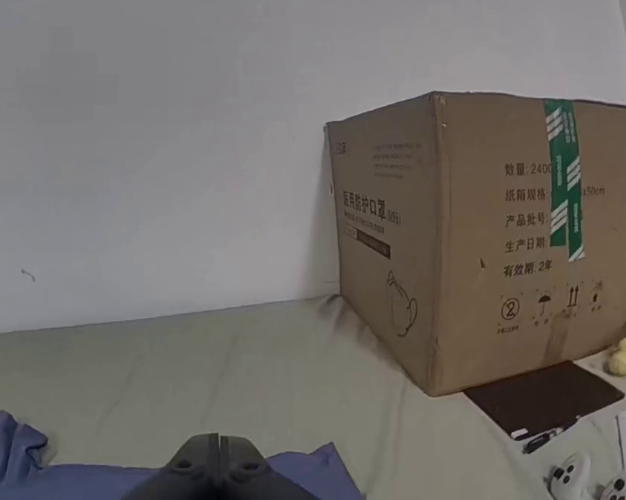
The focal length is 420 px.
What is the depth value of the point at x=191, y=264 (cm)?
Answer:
About 113.6 cm.
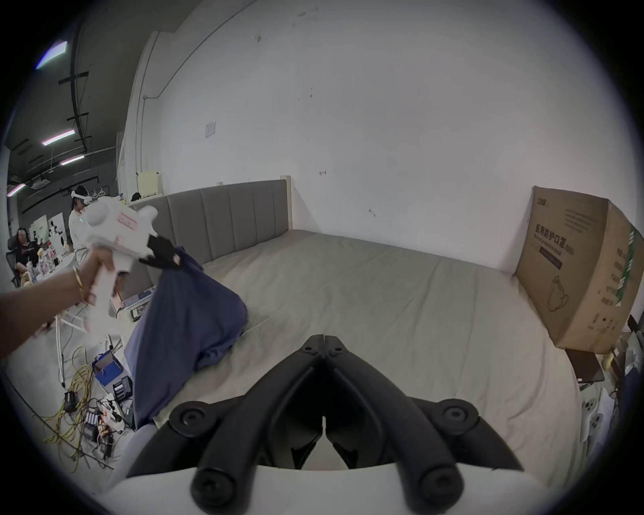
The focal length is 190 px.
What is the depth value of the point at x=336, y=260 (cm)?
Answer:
About 84.4 cm.
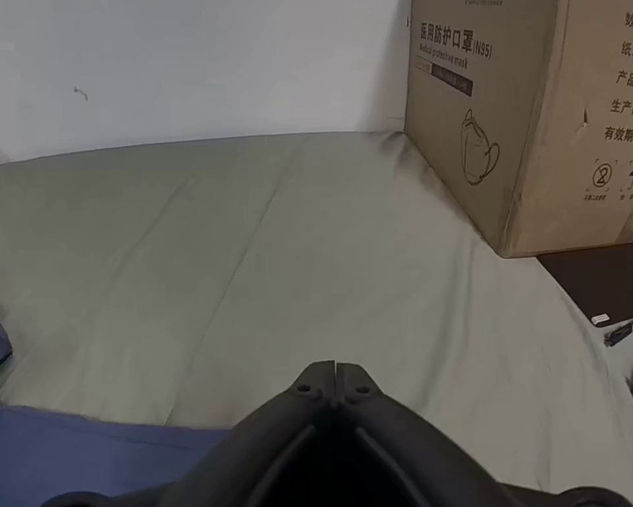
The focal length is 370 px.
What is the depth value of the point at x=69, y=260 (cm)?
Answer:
About 51.2 cm.
